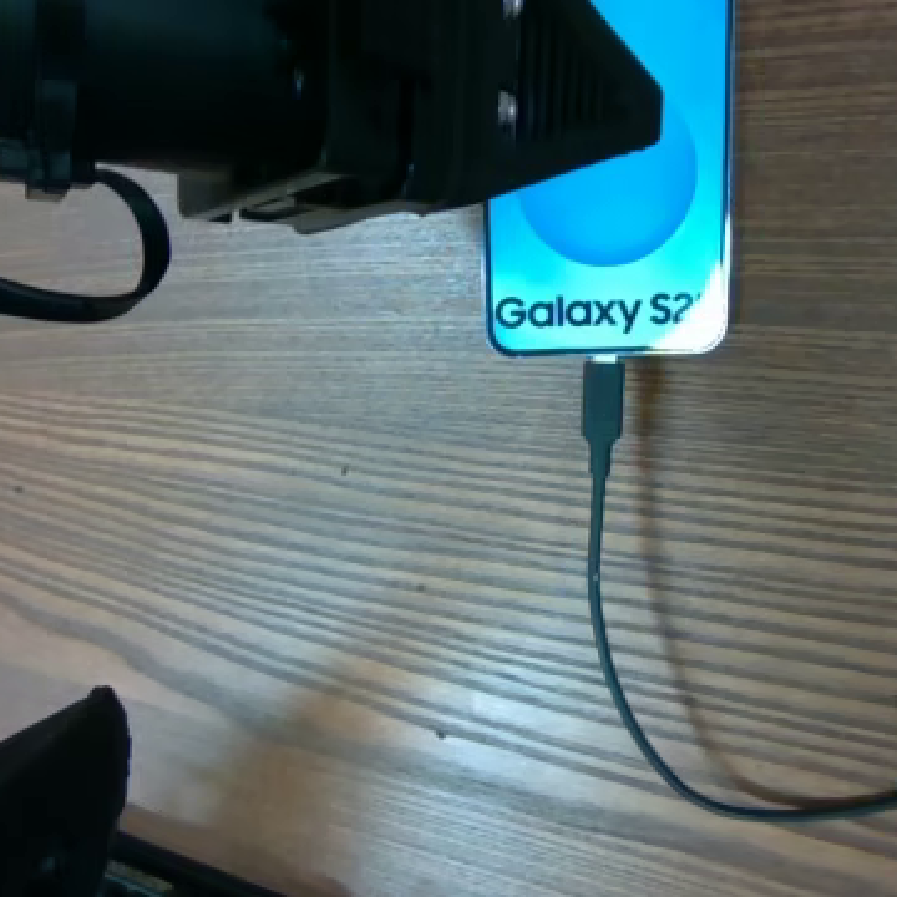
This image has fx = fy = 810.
the phone L/R of the fingertips	right
the phone depth estimate	23.7 cm
Hand cam up/down from the gripper axis for the phone	up
